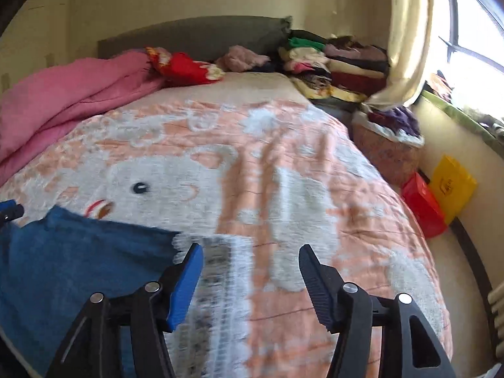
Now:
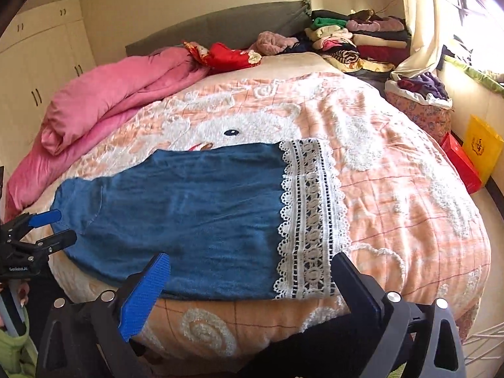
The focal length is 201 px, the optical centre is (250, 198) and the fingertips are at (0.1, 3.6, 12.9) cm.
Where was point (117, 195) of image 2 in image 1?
[15, 264]
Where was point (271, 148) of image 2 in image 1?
[164, 240]
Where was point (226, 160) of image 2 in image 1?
[109, 248]
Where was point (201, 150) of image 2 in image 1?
[95, 219]
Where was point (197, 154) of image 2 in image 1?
[87, 226]
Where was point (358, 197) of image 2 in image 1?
[275, 342]
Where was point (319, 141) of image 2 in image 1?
[233, 245]
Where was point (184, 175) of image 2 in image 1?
[68, 258]
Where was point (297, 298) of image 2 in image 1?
out of view
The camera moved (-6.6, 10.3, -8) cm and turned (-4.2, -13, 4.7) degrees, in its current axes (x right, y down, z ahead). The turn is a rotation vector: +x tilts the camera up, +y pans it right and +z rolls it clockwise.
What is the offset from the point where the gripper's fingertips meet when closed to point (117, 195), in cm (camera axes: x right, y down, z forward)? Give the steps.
In image 1: (15, 264)
Lens distortion: too large to triangulate
Estimated depth: about 27.9 cm
Right of the camera: about -21.9 cm
Down from the camera: about -0.5 cm
Offset = (right, down, depth) - fingertips = (-21.9, -0.5, 27.9) - (0.1, 3.6, 12.9) = (-22.0, -4.1, 15.0) cm
Would closing now pinch that exact spot? no
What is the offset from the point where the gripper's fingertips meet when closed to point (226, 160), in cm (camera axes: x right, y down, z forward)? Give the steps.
In image 1: (109, 248)
Lens distortion: too large to triangulate
Estimated depth: about 27.7 cm
Right of the camera = (x - centre x) * depth / focal length = (226 - 250) * 27.7 / 201 = -3.3 cm
Down from the camera = (y - centre y) * depth / focal length = (160 - 198) * 27.7 / 201 = -5.2 cm
Offset = (right, down, depth) - fingertips = (-3.3, -5.2, 27.7) - (0.1, 3.6, 12.9) = (-3.4, -8.8, 14.8) cm
Would closing now pinch that exact spot? no
